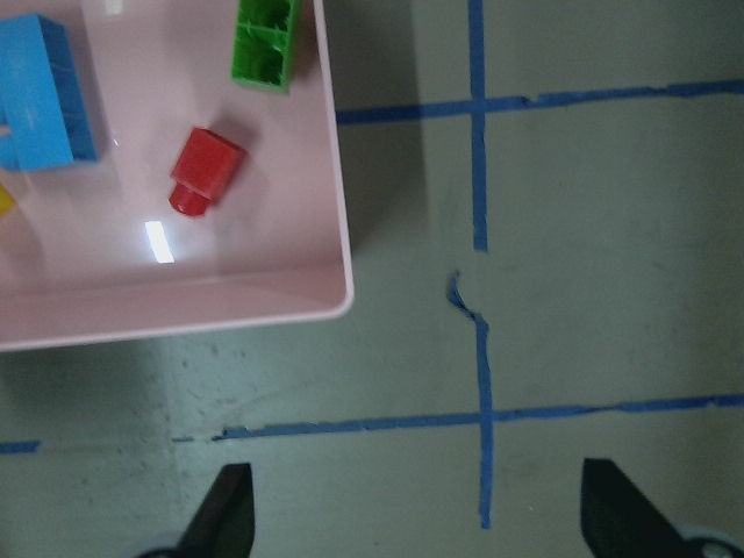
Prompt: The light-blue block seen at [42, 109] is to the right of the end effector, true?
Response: no

